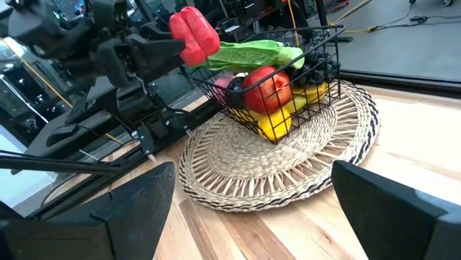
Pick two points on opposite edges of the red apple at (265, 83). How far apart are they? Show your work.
Physical size ~ 7.8 cm
Edges: (263, 66), (269, 114)
Apparent size = sqrt((269 - 263)**2 + (114 - 66)**2) = 48 px
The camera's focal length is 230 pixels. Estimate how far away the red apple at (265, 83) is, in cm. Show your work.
Distance = focal length * physical size / apparent size = 230 * 7.8 / 48 = 37.4 cm
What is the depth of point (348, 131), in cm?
35.8
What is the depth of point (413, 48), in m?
2.069
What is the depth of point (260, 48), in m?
0.392
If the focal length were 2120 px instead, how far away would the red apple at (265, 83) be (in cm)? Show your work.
Distance = focal length * physical size / apparent size = 2120 * 7.8 / 48 = 344.5 cm
